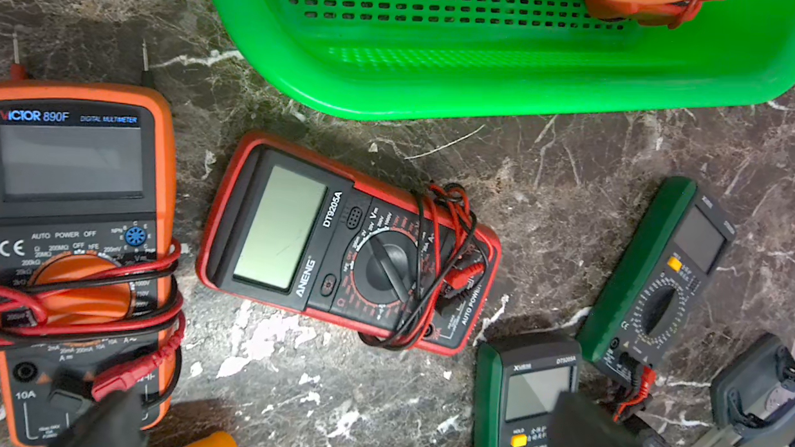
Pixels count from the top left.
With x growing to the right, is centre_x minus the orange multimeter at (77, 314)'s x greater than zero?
yes
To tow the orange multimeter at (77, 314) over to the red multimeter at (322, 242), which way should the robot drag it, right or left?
right
